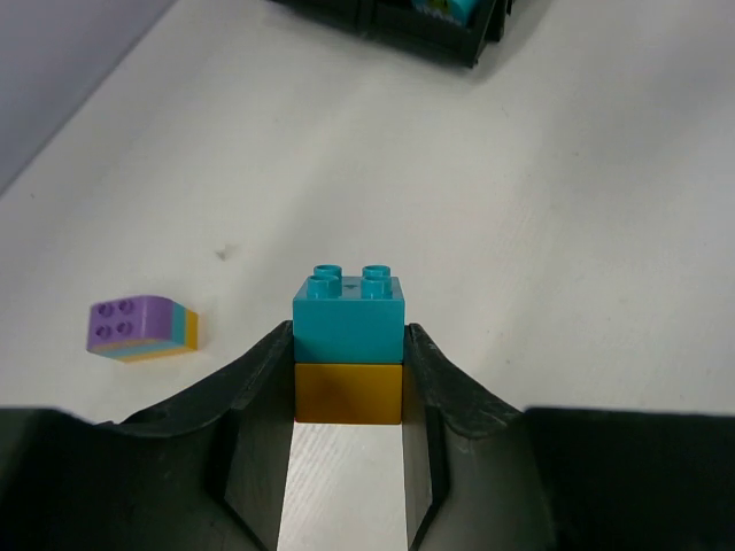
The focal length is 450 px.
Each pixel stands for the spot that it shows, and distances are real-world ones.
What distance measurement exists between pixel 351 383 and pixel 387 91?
0.357 metres

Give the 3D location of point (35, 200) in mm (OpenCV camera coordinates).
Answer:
(-328, -82, 443)

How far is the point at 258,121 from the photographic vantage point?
0.431m

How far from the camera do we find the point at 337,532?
29.8cm

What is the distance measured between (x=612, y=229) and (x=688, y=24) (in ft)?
0.701

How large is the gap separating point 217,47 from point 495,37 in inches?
11.29

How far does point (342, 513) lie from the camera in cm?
30.1

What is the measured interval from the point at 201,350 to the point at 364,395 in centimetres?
26.4

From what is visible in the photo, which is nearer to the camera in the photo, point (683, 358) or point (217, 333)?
point (683, 358)

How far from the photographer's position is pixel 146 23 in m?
0.520

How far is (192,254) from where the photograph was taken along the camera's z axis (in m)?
0.391

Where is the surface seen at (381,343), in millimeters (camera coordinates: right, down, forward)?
(5, 17, 125)

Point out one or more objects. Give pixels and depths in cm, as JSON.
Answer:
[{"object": "cyan brick", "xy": [347, 323], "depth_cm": 12.5}, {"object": "orange brick", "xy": [347, 394], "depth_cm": 13.0}]

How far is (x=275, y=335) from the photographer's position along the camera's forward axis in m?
0.132

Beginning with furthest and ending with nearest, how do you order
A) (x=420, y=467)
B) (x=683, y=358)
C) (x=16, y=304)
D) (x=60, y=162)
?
(x=60, y=162)
(x=16, y=304)
(x=683, y=358)
(x=420, y=467)

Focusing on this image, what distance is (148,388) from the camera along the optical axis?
0.354 metres

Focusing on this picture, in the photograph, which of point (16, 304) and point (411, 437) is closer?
point (411, 437)

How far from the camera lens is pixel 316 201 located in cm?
38.9
